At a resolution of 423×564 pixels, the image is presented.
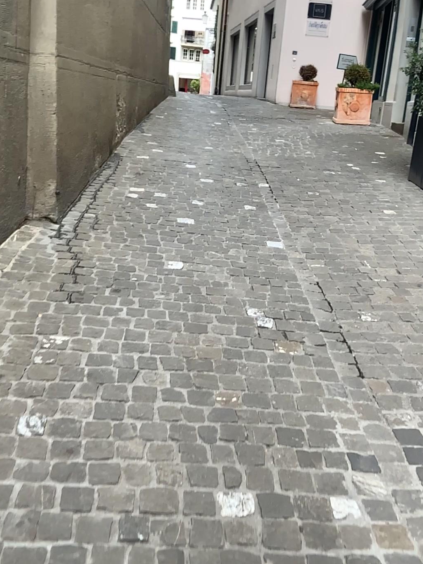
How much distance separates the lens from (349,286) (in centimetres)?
358

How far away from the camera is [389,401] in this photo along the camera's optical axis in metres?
2.52

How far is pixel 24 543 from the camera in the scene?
5.54 feet

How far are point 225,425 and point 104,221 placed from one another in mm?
2309

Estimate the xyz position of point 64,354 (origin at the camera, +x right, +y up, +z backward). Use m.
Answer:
(-0.57, -0.28, -2.58)

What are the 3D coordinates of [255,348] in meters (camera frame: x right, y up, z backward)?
(0.19, -0.29, -2.83)

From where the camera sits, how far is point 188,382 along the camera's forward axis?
8.21ft

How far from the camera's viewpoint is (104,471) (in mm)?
1961

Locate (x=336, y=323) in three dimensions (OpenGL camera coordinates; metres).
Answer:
(0.60, -0.20, -3.14)

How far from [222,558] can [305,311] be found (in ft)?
5.55

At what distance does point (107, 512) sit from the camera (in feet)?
5.96

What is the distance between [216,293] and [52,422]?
1352 mm

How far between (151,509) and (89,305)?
134 cm

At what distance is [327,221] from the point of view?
15.4 feet

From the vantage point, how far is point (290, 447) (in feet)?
7.19

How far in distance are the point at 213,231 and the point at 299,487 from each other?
2.48m

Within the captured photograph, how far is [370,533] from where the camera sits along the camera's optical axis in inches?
73.2
